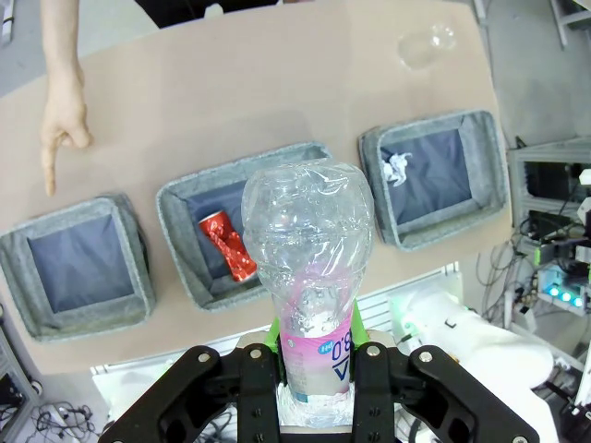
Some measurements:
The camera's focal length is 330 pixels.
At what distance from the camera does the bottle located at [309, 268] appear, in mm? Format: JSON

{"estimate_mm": 98}

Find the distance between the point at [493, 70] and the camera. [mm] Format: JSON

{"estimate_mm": 1634}

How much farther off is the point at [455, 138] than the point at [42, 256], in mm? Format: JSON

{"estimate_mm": 132}

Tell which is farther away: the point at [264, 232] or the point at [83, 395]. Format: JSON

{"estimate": "point at [83, 395]"}

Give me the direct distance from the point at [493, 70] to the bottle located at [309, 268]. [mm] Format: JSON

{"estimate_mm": 2154}

